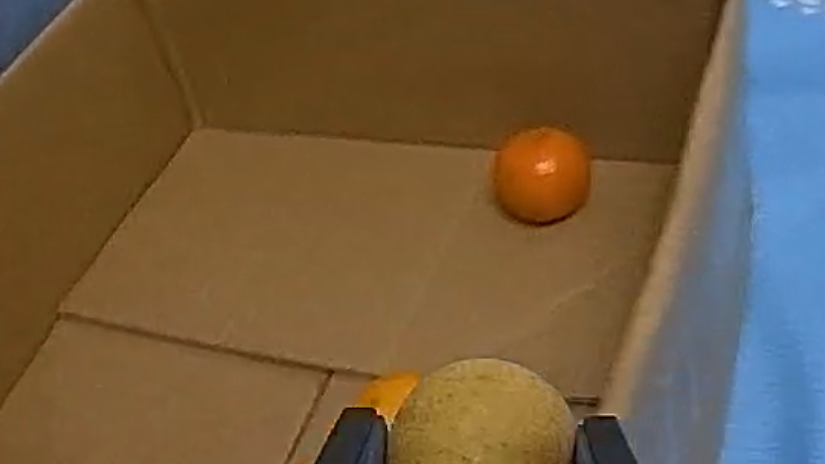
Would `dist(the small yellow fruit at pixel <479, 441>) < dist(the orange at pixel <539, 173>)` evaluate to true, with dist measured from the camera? yes
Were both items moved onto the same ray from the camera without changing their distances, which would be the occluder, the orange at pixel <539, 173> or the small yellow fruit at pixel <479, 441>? the small yellow fruit
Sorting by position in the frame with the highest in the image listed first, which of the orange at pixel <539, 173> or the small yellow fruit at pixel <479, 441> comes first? the orange
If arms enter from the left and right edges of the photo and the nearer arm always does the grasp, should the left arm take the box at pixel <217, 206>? yes
